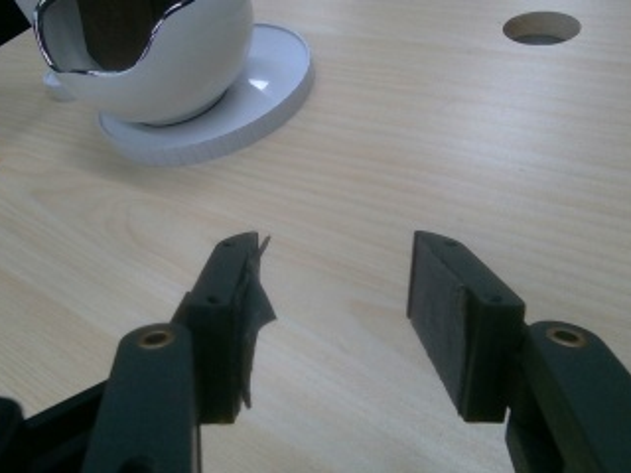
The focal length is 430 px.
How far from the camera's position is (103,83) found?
0.768 ft

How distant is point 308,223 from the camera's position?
222 millimetres

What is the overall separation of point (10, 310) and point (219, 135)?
15.4 centimetres

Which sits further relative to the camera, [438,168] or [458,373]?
[438,168]

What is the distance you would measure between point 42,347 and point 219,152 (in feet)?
0.482

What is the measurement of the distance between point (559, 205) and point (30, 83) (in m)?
0.465

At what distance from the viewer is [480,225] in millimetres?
201

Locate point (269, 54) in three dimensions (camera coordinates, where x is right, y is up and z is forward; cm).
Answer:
(-3.4, 13.3, 31.1)

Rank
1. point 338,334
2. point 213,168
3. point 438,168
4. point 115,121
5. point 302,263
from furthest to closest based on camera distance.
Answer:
point 115,121 → point 213,168 → point 438,168 → point 302,263 → point 338,334

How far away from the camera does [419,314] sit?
10.1 cm

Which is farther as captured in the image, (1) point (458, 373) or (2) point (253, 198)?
(2) point (253, 198)

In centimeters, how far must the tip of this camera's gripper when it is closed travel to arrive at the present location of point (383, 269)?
8.8

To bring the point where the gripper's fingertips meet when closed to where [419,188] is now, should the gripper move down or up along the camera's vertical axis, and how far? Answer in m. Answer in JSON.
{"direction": "up", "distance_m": 0.031}

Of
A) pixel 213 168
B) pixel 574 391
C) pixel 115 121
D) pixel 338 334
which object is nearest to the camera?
pixel 574 391

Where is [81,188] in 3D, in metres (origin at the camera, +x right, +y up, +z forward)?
(-0.158, 0.033, 0.282)

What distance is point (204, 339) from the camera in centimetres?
7.4

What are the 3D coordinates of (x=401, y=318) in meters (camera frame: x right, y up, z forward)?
(0.035, -0.034, 0.180)

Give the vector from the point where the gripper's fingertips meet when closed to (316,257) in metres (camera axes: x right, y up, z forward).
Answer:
(-0.004, -0.003, 0.095)

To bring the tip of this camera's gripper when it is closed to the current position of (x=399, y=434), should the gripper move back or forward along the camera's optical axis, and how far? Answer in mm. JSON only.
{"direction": "forward", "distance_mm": 40}

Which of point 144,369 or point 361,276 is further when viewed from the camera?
point 361,276

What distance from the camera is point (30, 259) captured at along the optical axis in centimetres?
24.7

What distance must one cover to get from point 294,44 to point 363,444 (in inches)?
10.69

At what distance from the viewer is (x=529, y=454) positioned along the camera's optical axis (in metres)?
0.067

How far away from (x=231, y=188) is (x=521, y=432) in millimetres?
208

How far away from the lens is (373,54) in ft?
1.034

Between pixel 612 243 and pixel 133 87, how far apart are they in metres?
0.247

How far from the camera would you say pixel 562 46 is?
0.279m
